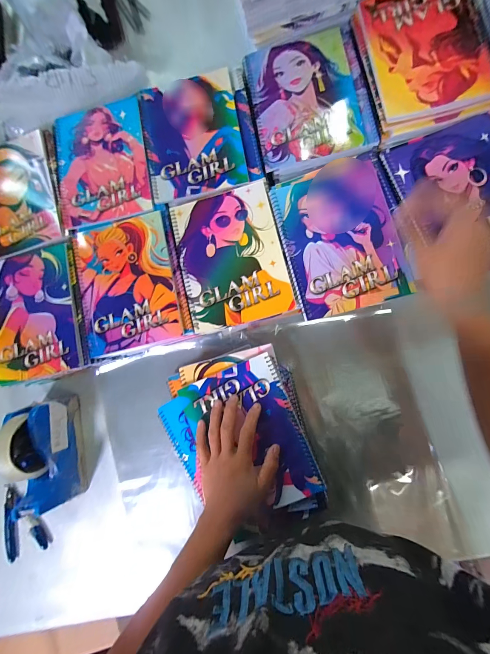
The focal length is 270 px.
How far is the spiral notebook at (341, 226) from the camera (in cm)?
37.7
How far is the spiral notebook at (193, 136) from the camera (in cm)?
42.4
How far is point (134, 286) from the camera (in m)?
0.407
